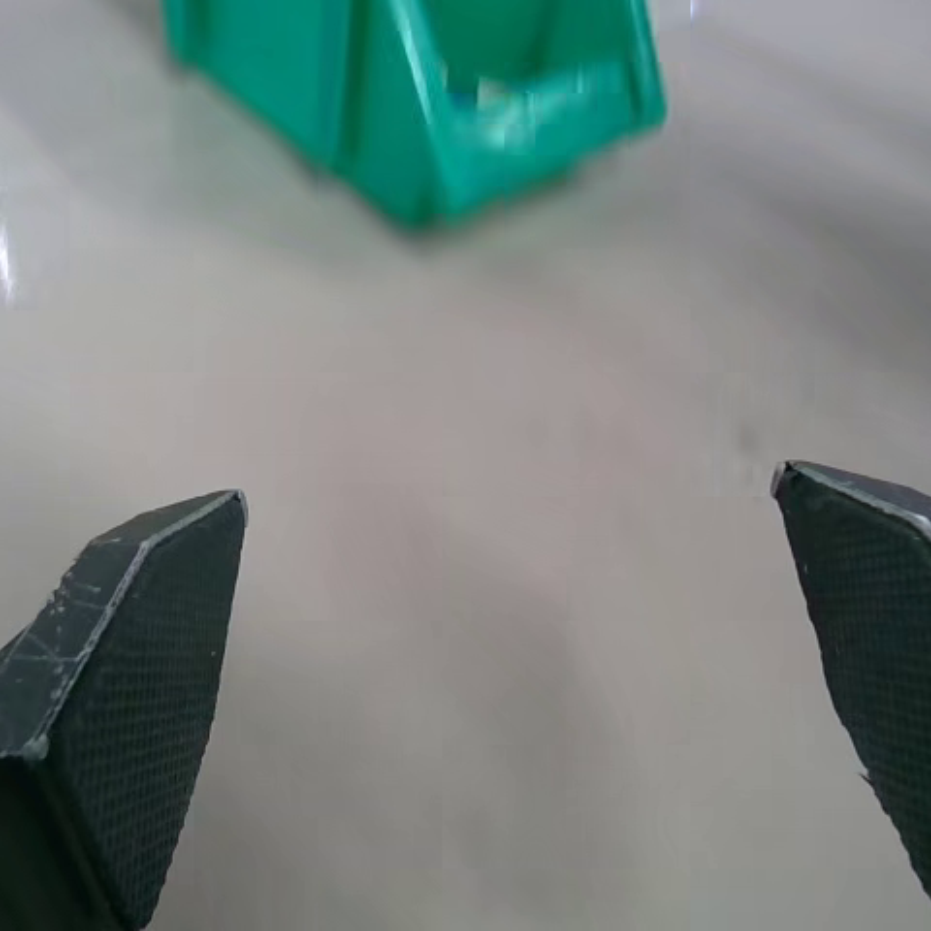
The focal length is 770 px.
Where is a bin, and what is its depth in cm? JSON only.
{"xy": [445, 105], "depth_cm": 21.8}
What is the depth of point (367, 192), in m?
0.25
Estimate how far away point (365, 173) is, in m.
0.25
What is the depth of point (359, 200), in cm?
25.3
